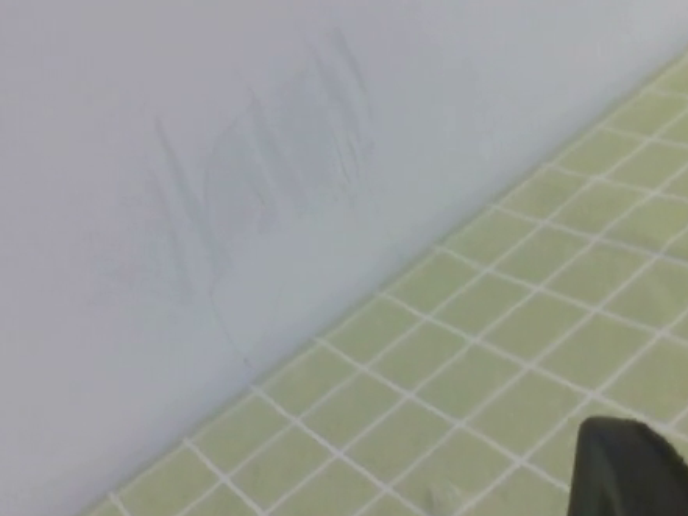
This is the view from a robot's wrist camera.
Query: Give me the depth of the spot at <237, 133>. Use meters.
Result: approximately 0.502 m
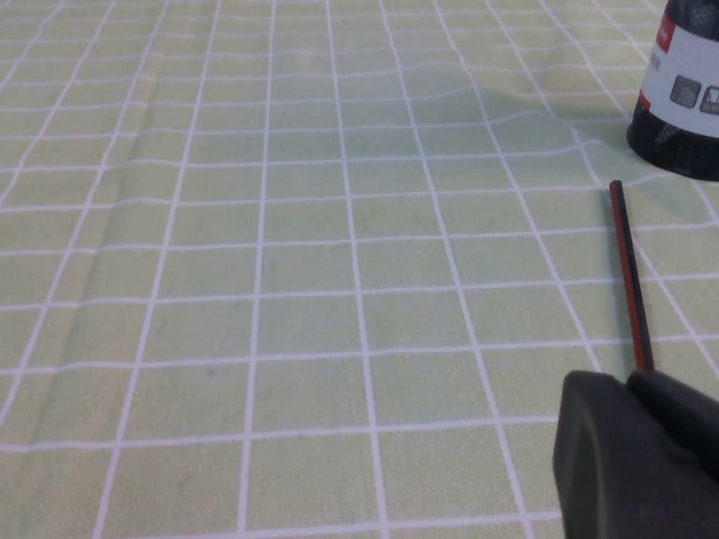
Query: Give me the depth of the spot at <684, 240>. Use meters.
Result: approximately 0.352 m
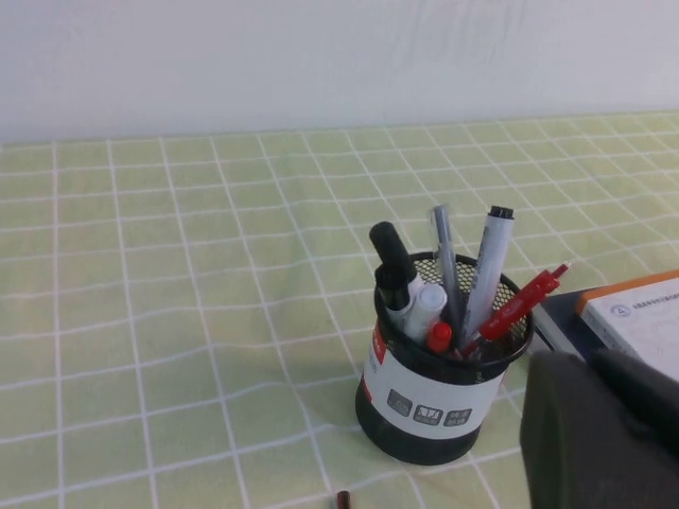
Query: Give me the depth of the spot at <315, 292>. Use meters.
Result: approximately 0.505 m
